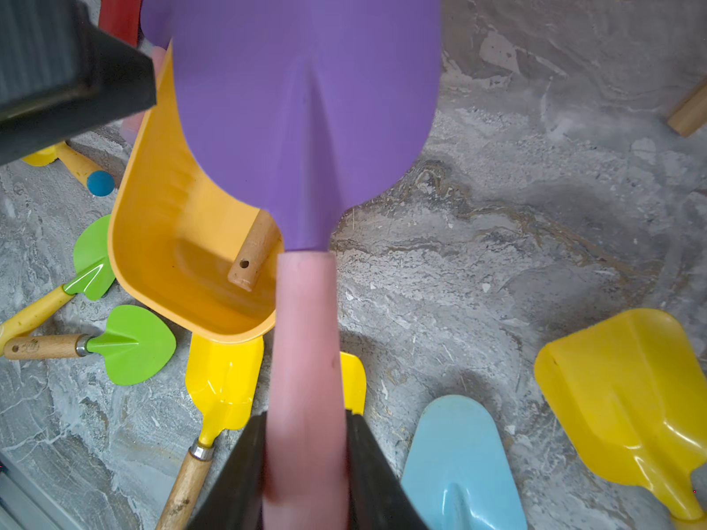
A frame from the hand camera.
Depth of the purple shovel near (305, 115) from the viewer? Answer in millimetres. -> 80
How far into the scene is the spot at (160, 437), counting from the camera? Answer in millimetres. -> 253
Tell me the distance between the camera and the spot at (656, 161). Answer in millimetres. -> 217
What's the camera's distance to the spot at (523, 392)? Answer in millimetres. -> 216
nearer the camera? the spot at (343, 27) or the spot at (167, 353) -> spot at (343, 27)
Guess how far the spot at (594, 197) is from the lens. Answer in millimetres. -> 220
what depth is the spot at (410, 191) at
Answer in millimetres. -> 239
